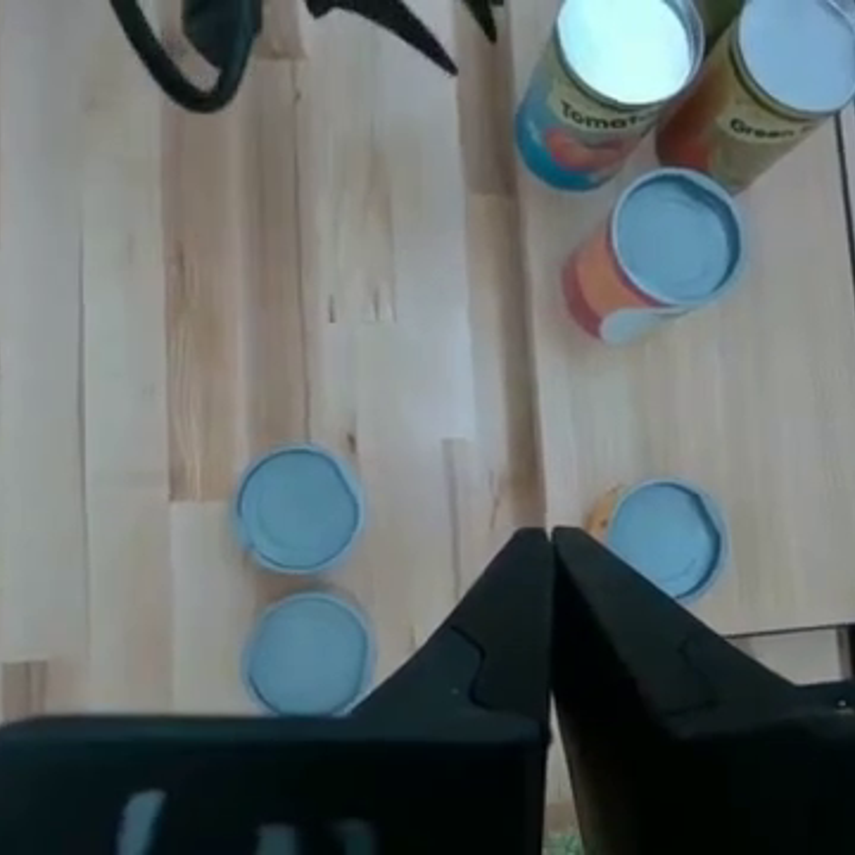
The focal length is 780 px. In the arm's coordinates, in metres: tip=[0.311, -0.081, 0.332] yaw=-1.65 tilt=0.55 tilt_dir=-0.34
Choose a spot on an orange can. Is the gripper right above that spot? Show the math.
Orange can: pixel (659, 262)
Where the gripper would land: (398, 569)
Error right in the picture ≈ 0.107 m
Error up in the picture ≈ 0.139 m
Picture right, in the arm's axes = (cos(yaw), sin(yaw)) = (cos(-1.65), sin(-1.65)) = (-0.079, -0.997)
Picture up, in the arm's axes = (-sin(yaw), cos(yaw)) = (0.997, -0.079)
Move = error right × picture right + error up × picture up = 0.107 × (-0.079, -0.997) + 0.139 × (0.997, -0.079) = (0.130, -0.118) m
New position = tip + move = (0.311, -0.081) + (0.130, -0.118) = (0.441, -0.199) m
Length of the move = √(0.130² + (-0.118)²) = 0.176 m
Lined up (within 0.02 m)? 0.176 ≥ 0.02, so no
